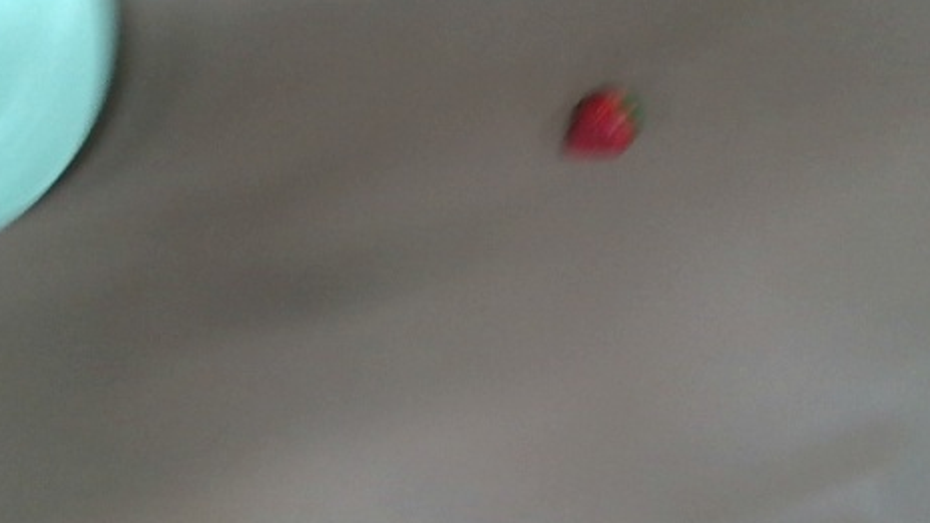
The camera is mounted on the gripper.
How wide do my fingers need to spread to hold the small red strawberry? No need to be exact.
33 millimetres

